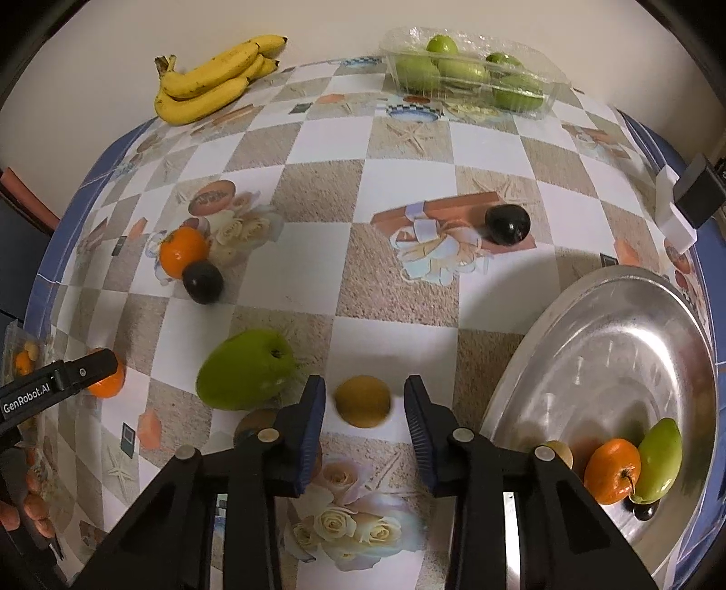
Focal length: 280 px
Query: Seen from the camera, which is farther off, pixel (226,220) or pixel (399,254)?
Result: Pixel (226,220).
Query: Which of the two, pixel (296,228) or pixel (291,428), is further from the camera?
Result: Pixel (296,228).
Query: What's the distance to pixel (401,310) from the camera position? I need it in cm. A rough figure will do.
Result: 15 cm.
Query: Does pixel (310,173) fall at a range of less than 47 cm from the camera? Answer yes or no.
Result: Yes.
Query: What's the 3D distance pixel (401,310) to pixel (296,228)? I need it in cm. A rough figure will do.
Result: 9 cm.
